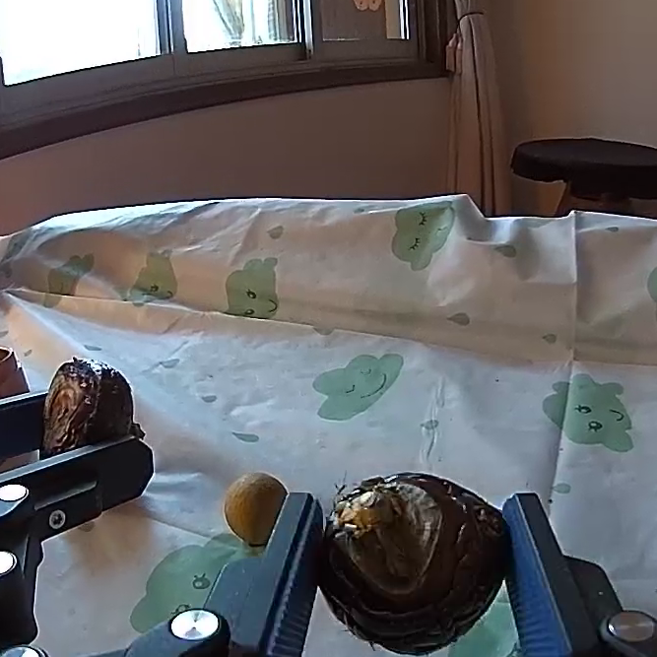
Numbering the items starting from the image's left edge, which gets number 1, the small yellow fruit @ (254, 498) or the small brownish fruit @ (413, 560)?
the small yellow fruit
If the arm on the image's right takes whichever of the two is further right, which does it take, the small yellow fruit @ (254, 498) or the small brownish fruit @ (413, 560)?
the small brownish fruit
